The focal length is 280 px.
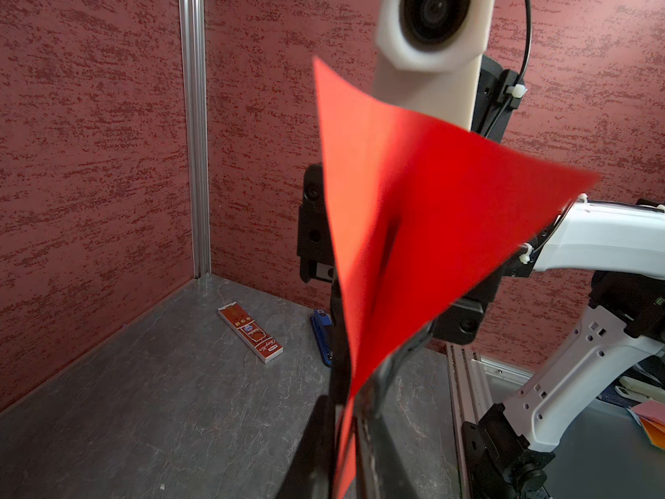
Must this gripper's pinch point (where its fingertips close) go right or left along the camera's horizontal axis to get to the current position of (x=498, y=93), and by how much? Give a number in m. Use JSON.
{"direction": "right", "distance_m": 0.104}

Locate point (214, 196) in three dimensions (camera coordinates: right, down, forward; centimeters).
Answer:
(-32.0, -13.4, 78.1)

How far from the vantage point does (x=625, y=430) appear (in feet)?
1.93

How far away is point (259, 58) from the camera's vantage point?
62.2 cm

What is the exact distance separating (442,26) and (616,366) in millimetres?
426

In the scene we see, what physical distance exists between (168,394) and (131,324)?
215 mm

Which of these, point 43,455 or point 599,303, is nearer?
point 599,303

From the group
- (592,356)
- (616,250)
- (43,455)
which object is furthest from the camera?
(43,455)

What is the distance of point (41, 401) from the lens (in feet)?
1.57

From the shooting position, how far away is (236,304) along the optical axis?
732mm

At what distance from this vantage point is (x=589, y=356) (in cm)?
33.0

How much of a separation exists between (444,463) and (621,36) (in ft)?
2.45

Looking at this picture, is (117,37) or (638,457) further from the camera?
(638,457)

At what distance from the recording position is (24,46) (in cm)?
39.3

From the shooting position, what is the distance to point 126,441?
1.461 ft

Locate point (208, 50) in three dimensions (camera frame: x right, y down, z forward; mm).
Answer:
(-280, -423, 647)

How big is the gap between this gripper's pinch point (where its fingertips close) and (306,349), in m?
0.59

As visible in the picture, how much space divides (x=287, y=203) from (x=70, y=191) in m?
0.40

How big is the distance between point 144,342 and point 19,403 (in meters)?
0.18

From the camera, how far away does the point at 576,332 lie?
14.00 inches

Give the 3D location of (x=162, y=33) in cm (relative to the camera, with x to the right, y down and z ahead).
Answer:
(-33.9, -40.6, 57.5)

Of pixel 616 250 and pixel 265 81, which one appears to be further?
pixel 265 81

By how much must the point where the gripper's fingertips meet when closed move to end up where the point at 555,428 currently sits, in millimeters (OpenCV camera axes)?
(293, 174, 264)

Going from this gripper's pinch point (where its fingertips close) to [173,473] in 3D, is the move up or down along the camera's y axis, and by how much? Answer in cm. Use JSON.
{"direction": "down", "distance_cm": 25.5}

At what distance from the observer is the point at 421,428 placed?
531 mm

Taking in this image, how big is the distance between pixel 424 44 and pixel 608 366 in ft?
1.39

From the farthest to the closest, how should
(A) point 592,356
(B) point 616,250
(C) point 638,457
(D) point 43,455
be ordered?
1. (C) point 638,457
2. (D) point 43,455
3. (A) point 592,356
4. (B) point 616,250
